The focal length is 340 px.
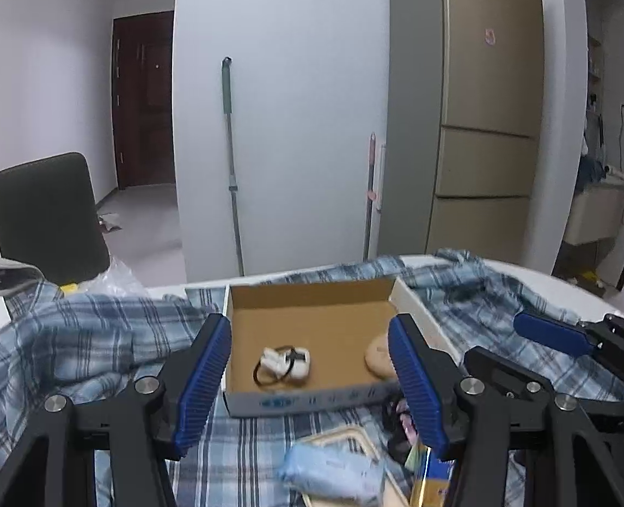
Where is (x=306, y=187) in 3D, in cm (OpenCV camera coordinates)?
(-2.6, -29.6, 148.7)

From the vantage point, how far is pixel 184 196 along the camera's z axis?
4.539ft

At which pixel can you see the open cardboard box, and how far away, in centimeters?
[311,301], 46.1 centimeters

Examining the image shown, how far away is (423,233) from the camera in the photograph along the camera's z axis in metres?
1.237

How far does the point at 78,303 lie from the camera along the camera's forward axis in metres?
0.303

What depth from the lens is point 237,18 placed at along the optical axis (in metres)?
1.110

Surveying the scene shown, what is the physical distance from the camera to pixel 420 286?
1.630 ft

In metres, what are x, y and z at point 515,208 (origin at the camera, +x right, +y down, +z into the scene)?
(0.853, -0.177, 1.209)

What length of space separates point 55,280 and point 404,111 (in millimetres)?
1450

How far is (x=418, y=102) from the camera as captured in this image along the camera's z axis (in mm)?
1133

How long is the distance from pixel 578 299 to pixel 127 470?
2.258 ft

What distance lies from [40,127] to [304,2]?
212.5 cm

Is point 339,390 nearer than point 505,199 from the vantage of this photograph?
Yes

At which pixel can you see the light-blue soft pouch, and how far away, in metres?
[338,473], 0.208 metres

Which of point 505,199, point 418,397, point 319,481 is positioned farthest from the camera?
point 505,199

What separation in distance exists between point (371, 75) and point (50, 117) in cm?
243.8

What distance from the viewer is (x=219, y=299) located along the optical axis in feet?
1.515

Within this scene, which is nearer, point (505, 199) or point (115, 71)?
point (505, 199)

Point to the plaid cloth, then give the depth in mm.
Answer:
(55,356), 259 mm

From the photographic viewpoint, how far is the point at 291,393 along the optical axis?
282 mm
